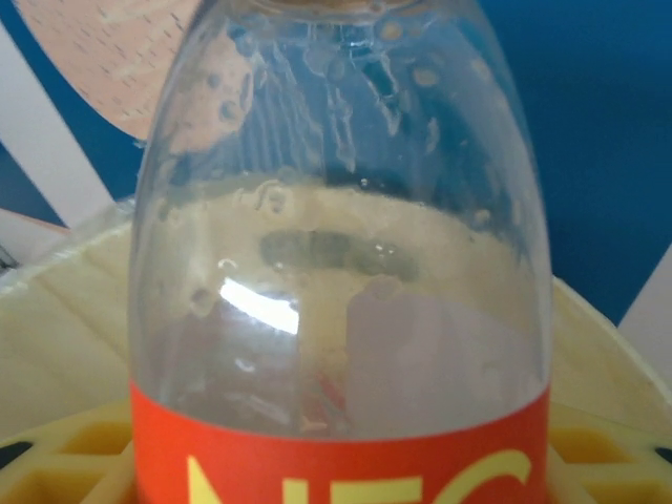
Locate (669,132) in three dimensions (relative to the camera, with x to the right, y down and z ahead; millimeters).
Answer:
(131, -47, 160)

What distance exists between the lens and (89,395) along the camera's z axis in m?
0.21

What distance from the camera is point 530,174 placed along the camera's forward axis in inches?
7.65

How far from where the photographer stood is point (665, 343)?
9.23 inches

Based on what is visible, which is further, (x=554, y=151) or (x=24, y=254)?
(x=24, y=254)

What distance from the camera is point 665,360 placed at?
0.799 feet

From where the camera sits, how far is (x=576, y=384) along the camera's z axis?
14.2 cm

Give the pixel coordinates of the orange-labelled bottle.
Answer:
[336,263]

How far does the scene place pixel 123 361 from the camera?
219 millimetres

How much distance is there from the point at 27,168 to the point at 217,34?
0.33 metres

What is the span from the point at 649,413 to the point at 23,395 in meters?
0.24

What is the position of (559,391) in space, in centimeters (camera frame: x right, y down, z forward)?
(8.4, 5.2, 15.2)

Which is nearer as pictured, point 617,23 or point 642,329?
point 617,23

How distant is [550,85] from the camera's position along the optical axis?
0.545 ft

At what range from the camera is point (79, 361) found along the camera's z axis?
202 millimetres

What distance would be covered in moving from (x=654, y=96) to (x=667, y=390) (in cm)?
10.9

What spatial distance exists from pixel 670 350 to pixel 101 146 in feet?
1.38

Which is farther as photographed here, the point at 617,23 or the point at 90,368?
the point at 90,368
